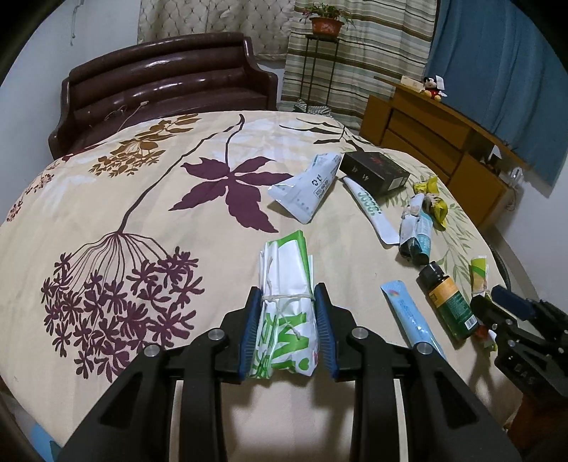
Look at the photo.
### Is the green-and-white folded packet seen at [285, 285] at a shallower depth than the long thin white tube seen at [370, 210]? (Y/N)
Y

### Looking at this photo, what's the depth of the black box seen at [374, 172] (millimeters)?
203 mm

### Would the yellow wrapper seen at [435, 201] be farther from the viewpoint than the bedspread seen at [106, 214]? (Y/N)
Y

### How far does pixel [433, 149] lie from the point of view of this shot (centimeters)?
111.5 cm

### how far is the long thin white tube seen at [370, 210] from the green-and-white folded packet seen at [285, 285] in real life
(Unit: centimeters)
13.1 cm

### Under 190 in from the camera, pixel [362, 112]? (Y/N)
Y

